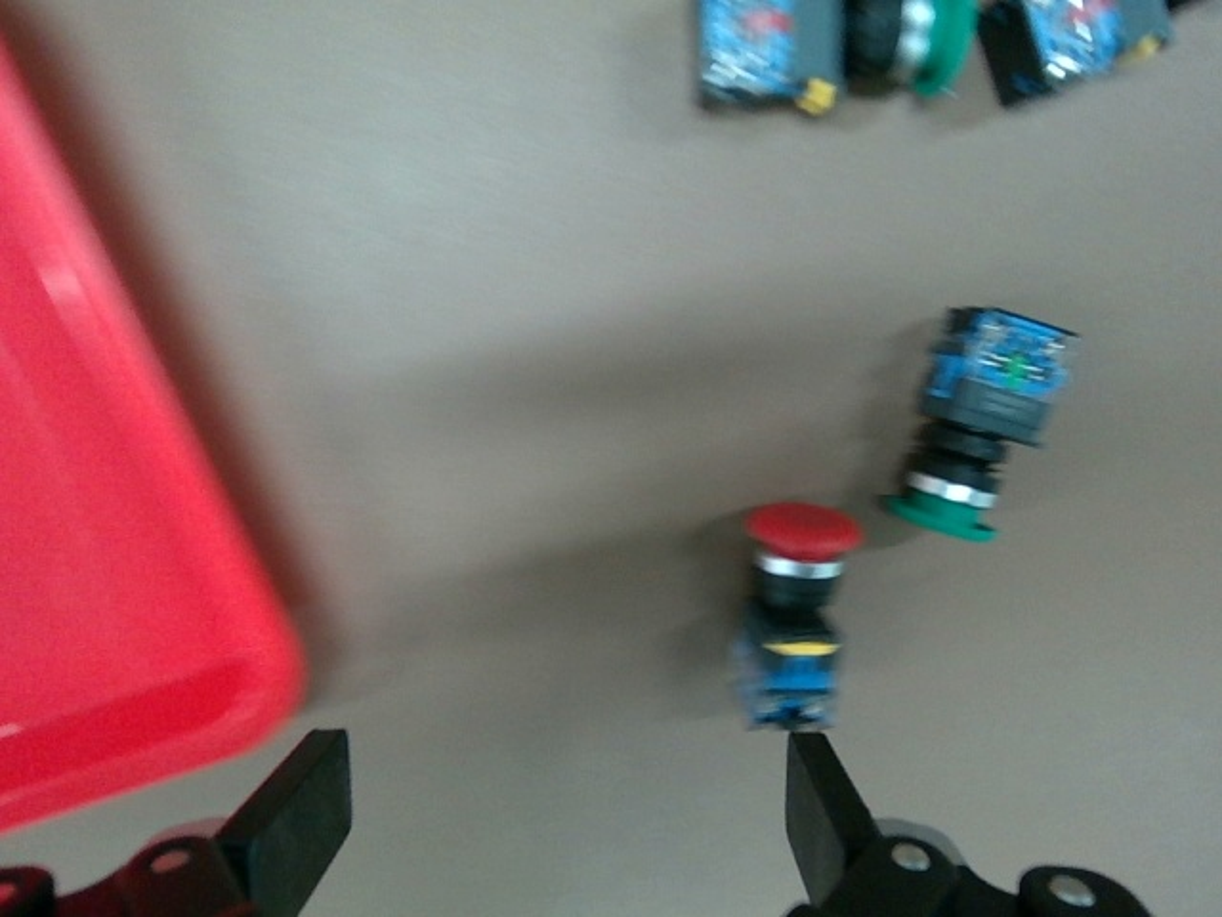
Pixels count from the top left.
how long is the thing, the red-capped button around 39 mm
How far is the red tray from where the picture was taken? around 270 mm
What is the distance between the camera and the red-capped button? around 255 mm
